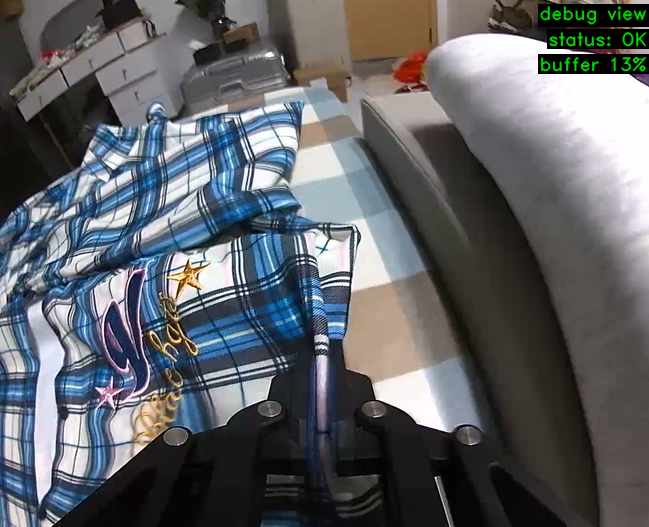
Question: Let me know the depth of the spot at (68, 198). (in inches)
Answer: 12.5

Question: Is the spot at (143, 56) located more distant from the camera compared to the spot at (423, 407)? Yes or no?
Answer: Yes

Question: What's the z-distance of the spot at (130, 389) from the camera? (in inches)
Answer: 5.8

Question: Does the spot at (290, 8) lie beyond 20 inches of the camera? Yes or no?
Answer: Yes

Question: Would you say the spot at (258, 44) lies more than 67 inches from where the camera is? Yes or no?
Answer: No

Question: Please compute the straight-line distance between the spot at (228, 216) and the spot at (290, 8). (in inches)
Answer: 51.8

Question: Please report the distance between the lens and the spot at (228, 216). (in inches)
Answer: 7.8

